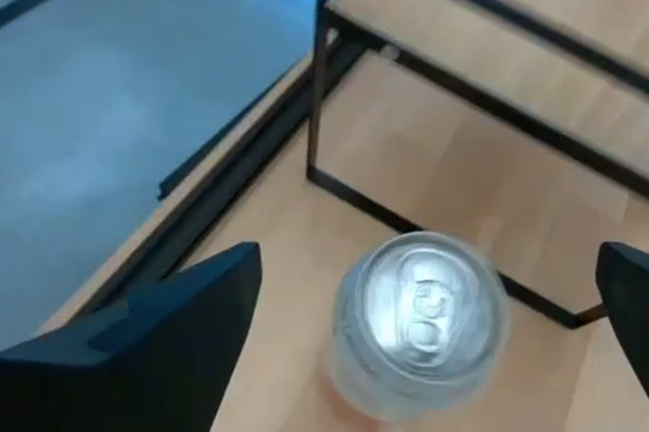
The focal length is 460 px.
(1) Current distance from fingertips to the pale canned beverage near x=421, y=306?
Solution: 5.8 cm.
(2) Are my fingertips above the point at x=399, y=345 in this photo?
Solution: Yes.
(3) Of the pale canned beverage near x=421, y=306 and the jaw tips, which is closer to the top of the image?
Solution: The jaw tips.
